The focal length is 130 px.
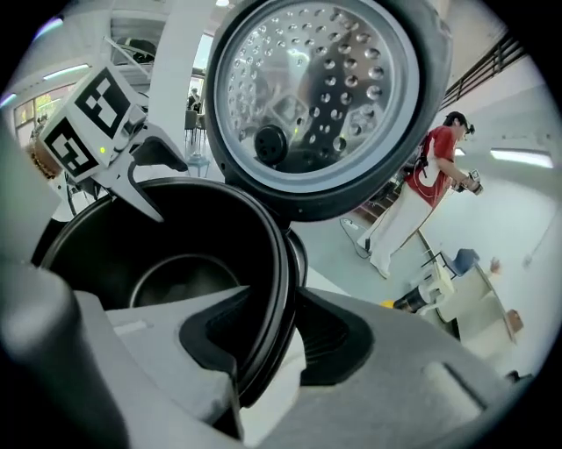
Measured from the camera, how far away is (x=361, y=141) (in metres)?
0.088

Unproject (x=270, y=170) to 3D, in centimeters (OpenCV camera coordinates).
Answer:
(-0.9, -6.3, 15.8)

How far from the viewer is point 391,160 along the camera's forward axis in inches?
2.93

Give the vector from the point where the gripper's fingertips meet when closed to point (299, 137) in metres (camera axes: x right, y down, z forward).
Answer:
(0.028, -0.138, 0.014)

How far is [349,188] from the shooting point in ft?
0.340

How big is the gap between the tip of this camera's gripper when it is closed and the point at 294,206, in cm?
8.5

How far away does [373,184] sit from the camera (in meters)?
0.089

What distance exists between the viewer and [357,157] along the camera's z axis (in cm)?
9.4

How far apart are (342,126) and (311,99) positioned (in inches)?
1.56

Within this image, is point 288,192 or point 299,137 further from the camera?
point 288,192

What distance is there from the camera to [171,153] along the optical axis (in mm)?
168

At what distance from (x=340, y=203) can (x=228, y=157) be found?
164 mm

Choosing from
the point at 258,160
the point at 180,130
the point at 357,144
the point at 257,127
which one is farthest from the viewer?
the point at 180,130

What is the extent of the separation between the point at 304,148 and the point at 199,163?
13.05 inches

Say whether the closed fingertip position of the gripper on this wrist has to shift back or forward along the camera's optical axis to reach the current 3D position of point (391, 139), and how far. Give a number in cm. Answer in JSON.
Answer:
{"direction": "back", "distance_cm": 3.6}

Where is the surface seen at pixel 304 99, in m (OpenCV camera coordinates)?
(0.025, -0.114, 0.097)

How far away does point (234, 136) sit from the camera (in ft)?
0.540

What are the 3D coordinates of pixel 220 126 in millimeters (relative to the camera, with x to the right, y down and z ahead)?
(-84, -140, 163)

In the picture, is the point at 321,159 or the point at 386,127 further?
the point at 321,159

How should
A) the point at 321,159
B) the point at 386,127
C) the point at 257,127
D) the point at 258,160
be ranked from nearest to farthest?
the point at 386,127, the point at 321,159, the point at 257,127, the point at 258,160

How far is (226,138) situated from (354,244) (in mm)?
1780

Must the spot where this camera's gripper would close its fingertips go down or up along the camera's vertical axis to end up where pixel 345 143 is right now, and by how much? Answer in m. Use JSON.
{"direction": "up", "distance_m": 0.120}

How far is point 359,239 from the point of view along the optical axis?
158.8 cm

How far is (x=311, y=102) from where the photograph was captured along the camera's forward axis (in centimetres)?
9.5

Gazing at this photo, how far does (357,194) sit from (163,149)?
0.269 meters

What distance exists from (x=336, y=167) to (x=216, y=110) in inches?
7.35

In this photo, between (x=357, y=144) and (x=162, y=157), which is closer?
(x=357, y=144)
